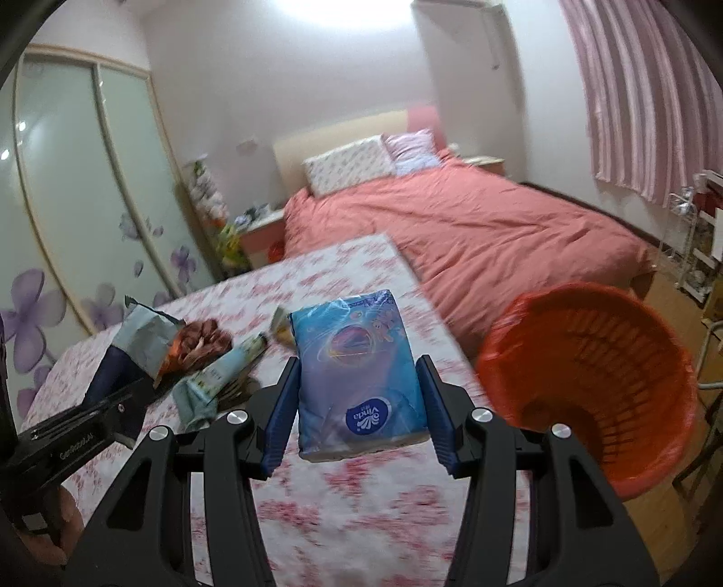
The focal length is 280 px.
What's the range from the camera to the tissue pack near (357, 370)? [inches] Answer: Roughly 4.4 inches from the viewpoint.
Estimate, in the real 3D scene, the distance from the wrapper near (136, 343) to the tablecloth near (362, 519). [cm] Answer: Roughly 20.9 centimetres in a straight line.
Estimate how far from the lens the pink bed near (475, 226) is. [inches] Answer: Roughly 43.1 inches.
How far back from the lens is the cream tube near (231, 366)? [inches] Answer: About 11.5 inches from the camera.
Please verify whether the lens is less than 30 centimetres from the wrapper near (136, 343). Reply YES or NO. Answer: YES.
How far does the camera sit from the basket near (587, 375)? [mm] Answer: It's about 322 millimetres away.
